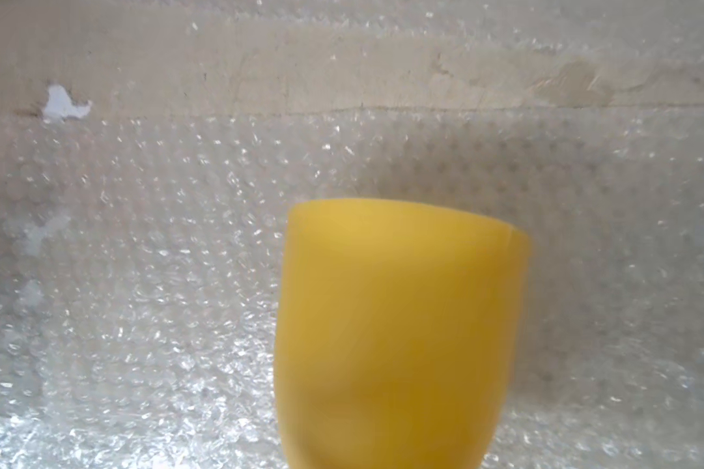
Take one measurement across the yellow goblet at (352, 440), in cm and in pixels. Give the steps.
Physical size ≈ 6.1 cm
Endpoints: (280, 430), (482, 458)
Size in the image = sqrt((482 - 280)^2 + (458 - 430)^2) = 204 px
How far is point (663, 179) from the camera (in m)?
0.183
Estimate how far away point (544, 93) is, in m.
0.195
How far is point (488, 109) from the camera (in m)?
0.199
